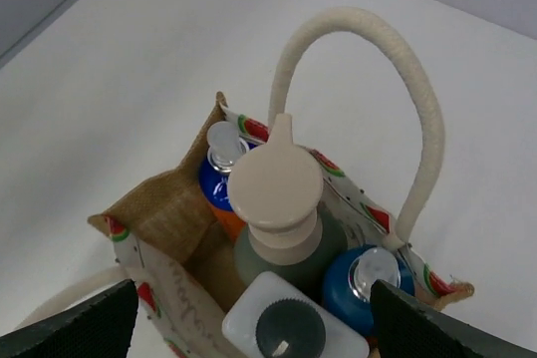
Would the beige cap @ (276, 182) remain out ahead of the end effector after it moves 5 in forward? no
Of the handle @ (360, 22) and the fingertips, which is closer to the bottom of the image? the fingertips
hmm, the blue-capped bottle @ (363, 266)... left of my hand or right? right
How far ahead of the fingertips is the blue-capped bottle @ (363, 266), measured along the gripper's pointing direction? 0.034 m
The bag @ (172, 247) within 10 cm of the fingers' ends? no
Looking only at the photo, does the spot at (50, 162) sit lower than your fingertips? no
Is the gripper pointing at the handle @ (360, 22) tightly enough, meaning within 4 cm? no
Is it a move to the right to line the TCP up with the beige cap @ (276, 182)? yes
